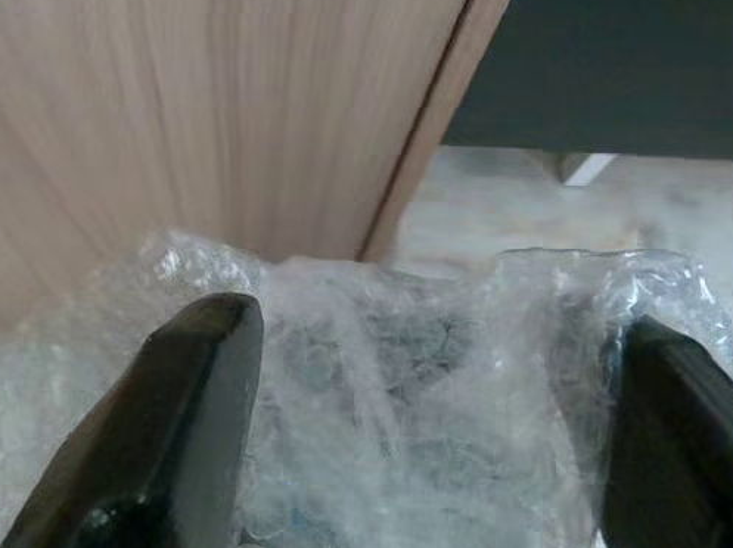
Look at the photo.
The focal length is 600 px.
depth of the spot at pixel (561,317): 103 millimetres
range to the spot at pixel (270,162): 342 millimetres
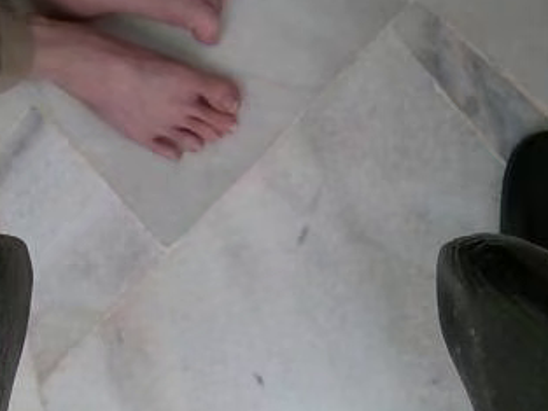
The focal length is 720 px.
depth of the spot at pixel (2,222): 738 millimetres
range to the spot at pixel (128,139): 691 millimetres
